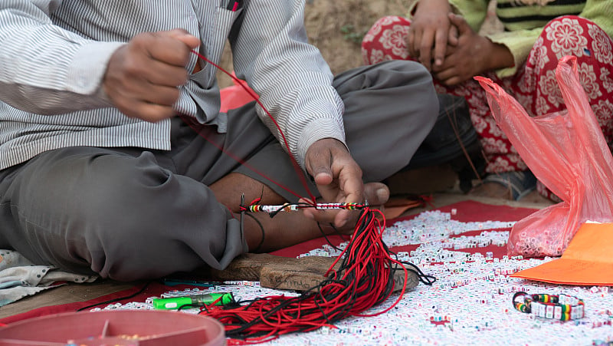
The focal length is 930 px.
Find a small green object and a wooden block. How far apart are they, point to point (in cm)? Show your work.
Small green object: pixel (193, 301), depth ≈ 100.5 cm
Wooden block: pixel (290, 271), depth ≈ 105.5 cm
Difference in the image plane ≈ 10.7 cm
Depth difference = 105.5 - 100.5 = 5.0 cm
Distance = √(difference in the image plane² + depth difference²) = √(10.7² + 5.0²) = 11.8 cm
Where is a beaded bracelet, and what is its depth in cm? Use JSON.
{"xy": [550, 306], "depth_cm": 92.3}
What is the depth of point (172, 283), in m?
1.118
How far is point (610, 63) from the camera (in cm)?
149.8
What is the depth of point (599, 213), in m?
1.197
